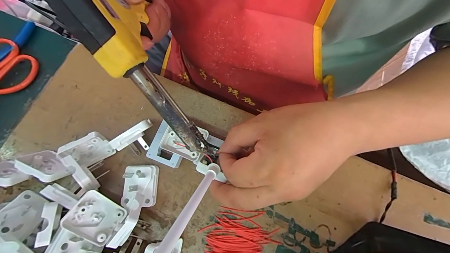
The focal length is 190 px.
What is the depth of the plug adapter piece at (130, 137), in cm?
23.2
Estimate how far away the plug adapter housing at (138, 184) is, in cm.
22.9
